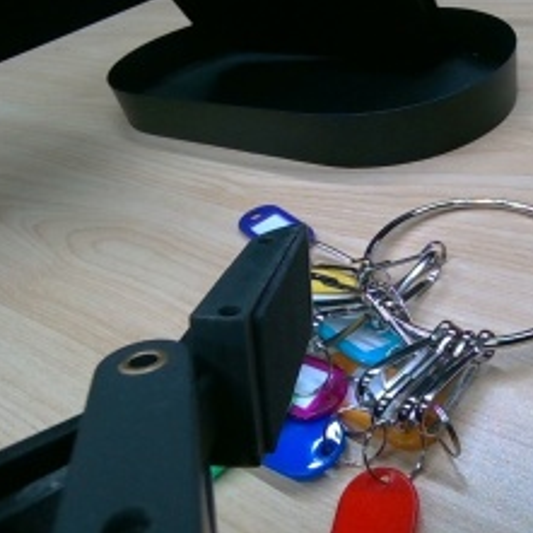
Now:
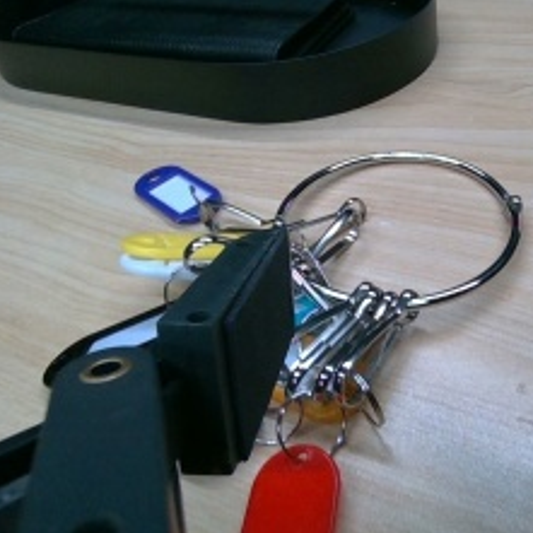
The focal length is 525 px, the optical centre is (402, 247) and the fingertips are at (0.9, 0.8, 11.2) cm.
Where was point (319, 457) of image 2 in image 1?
[400, 480]
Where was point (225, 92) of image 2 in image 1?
[319, 139]
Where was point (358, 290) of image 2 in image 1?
[438, 328]
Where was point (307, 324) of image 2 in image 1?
[391, 357]
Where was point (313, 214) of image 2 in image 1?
[398, 255]
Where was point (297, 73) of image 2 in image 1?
[384, 122]
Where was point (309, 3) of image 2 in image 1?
[399, 57]
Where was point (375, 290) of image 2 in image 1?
[454, 329]
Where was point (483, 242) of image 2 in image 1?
out of view
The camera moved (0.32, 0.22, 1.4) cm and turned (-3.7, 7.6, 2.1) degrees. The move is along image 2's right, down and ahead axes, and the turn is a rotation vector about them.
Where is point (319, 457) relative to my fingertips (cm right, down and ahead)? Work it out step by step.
In image 1: (400, 480)
Lens distortion: small
Corrected for the turn = (400, 480) rotated by (3.7, -7.6, -2.1) degrees = (339, 443)
Disparity in x = 339 - 319 = 20 px
Pixels from centre = 339 - 402 = -63 px
Depth = (focal length * move right - pixels from centre * move ahead) / disparity = (525 * 0.32 - (-63) * 1.4) / 20 = (168 - (-88.2)) / 20 = 256.2 / 20 = 12.8 cm
Right of the camera = (x - centre x) * depth / focal length = (319 - 402) * 12.8 / 525 = -2.0 cm
Down from the camera = (y - centre y) * depth / focal length = (457 - 247) * 12.8 / 525 = 5.1 cm
From the fingertips = (right, down, depth) - fingertips = (-2.0, 5.1, 12.8) - (0.9, 0.8, 11.2) = (-2.9, 4.3, 1.6) cm
Between the fingers? no
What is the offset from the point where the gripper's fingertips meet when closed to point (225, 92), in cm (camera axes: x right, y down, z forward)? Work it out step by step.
In image 1: (319, 139)
Lens distortion: small, but there's too little parallax to triangulate reliably
Estimated depth ≈ 24.1 cm
Right of the camera = (x - centre x) * depth / focal length = (225 - 402) * 24.1 / 525 = -8.1 cm
Down from the camera = (y - centre y) * depth / focal length = (92 - 247) * 24.1 / 525 = -7.1 cm
From the fingertips = (right, down, depth) - fingertips = (-8.1, -7.1, 24.1) - (0.9, 0.8, 11.2) = (-9.0, -7.9, 12.9) cm
Between the fingers? no
